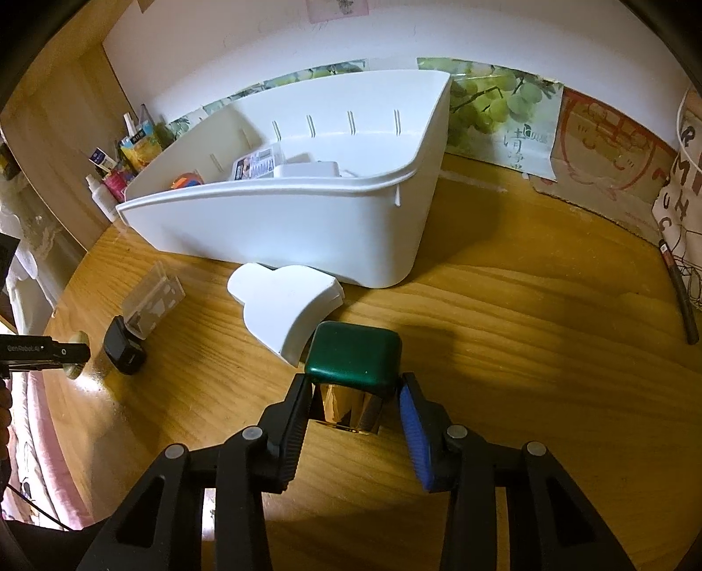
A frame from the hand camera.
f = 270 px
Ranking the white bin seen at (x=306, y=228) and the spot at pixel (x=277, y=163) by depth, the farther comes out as the spot at pixel (x=277, y=163).
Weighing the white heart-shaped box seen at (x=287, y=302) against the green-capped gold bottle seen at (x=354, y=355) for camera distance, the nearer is the green-capped gold bottle.
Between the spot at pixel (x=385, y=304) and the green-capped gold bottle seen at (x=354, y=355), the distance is 0.07 m.
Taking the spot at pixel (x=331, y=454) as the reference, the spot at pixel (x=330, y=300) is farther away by 0.04 m.
